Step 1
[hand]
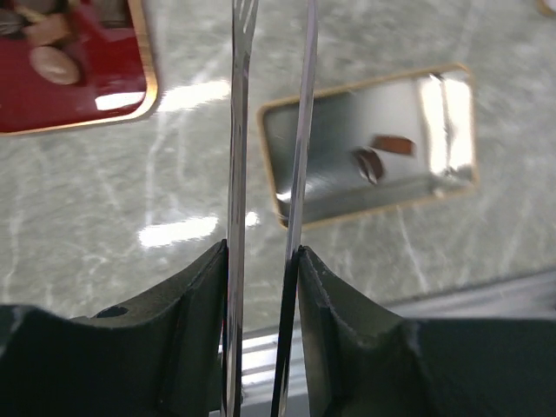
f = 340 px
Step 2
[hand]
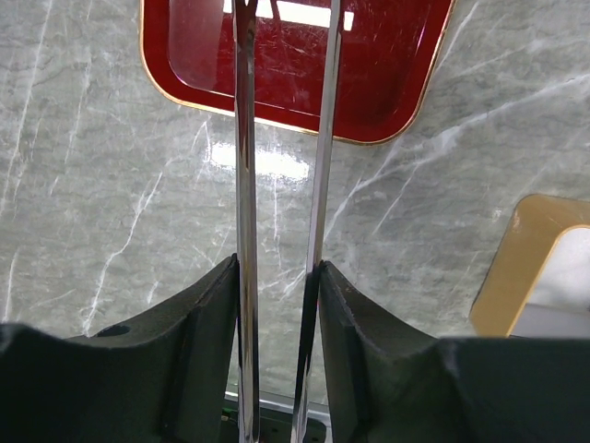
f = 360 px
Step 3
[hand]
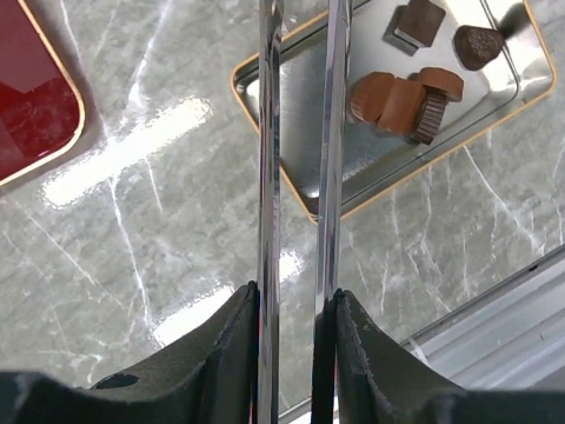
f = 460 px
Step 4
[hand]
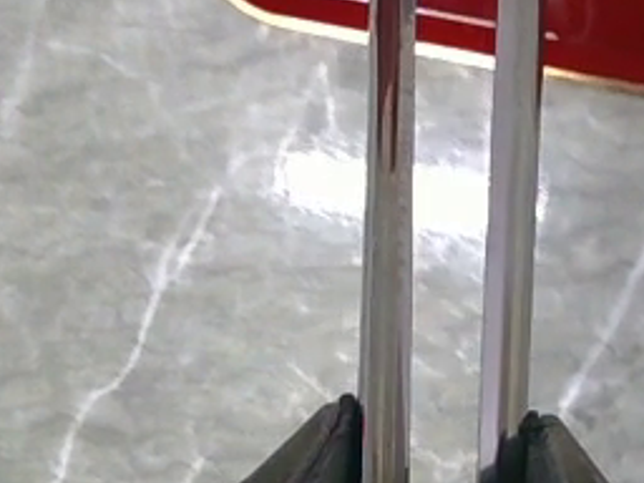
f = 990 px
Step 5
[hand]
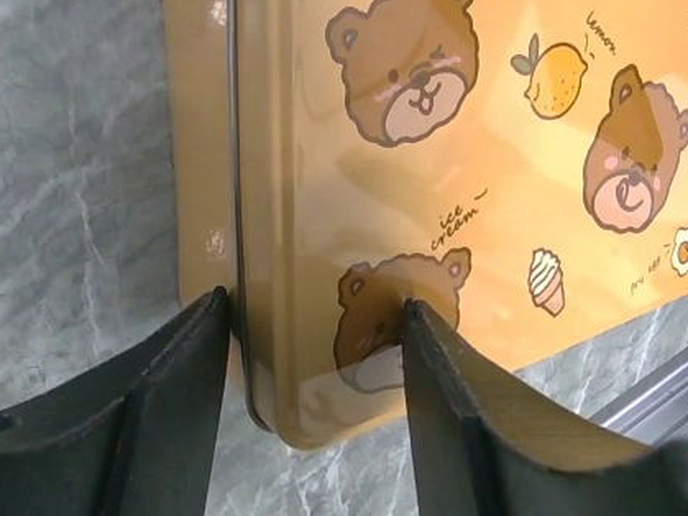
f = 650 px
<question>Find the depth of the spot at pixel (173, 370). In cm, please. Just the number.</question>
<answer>10</answer>
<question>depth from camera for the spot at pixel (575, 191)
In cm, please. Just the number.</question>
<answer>18</answer>
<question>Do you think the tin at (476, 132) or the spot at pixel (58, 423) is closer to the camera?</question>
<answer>spot at pixel (58, 423)</answer>
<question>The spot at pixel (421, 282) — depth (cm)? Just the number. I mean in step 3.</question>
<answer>36</answer>
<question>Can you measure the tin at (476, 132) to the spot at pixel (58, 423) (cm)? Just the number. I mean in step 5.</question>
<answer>11</answer>
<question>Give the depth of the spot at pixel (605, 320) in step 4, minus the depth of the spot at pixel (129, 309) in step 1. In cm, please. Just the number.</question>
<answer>22</answer>
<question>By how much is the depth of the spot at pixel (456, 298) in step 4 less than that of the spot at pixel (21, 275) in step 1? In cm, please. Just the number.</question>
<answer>5</answer>
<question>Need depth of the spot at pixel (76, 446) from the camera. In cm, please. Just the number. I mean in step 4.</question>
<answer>37</answer>
